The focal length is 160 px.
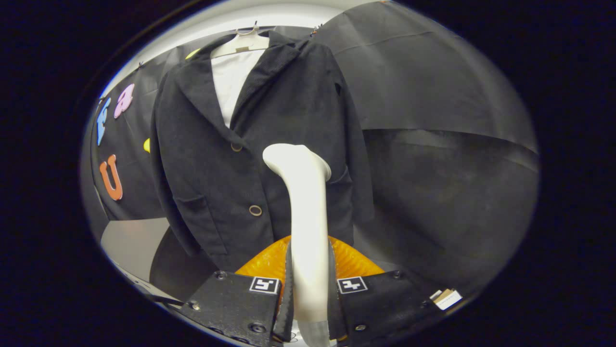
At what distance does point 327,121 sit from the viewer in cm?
25.6

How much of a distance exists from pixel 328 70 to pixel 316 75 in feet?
0.123

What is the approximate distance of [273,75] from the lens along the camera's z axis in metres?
0.207

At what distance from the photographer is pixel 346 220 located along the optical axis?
0.989 ft

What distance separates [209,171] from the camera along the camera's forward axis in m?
0.213

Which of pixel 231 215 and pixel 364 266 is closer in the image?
pixel 364 266

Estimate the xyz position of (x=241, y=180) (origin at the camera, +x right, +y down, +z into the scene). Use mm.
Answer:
(-114, 10, 232)

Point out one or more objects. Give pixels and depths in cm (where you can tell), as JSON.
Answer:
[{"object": "grey counter", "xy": [130, 245]}, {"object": "dark coat", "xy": [269, 125], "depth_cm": 23.2}, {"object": "pale hanger", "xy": [240, 43]}, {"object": "garment steamer", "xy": [305, 226]}, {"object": "flap pocket", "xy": [192, 202], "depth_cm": 21.3}]

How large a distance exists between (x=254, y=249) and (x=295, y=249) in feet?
0.697

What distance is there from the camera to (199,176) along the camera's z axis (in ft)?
0.684

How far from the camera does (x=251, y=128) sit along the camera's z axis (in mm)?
225

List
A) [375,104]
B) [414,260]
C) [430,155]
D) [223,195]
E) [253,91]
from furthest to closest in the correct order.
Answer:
[414,260] → [375,104] → [430,155] → [223,195] → [253,91]

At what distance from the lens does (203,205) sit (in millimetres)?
221

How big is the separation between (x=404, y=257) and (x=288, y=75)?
2.745 ft

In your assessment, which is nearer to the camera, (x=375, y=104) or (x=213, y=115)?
(x=213, y=115)

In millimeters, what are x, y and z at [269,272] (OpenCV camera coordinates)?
(-27, 70, 76)

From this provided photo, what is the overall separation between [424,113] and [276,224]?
0.451m

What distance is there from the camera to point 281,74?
0.705 feet
